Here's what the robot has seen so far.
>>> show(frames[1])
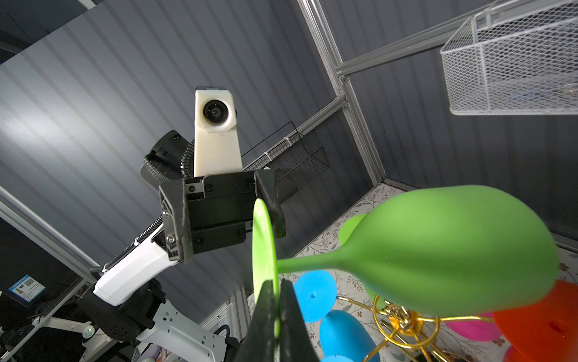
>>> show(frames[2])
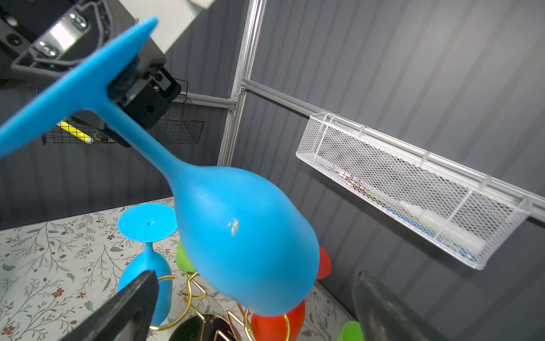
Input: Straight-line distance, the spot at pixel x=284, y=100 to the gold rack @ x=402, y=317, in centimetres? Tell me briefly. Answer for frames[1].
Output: 64.4 centimetres or so.
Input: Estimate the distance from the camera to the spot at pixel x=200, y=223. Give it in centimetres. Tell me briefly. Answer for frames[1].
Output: That's 19.8 centimetres.
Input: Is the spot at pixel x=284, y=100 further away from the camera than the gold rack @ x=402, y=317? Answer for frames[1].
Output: Yes
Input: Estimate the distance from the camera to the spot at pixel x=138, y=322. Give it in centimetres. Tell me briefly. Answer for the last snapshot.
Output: I'd estimate 7.5 centimetres.
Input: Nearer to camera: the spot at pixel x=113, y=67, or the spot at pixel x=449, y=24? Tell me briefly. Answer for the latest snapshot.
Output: It looks like the spot at pixel x=113, y=67 is nearer.
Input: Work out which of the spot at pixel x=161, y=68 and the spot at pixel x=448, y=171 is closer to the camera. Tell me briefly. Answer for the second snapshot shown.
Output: Closer: the spot at pixel x=161, y=68
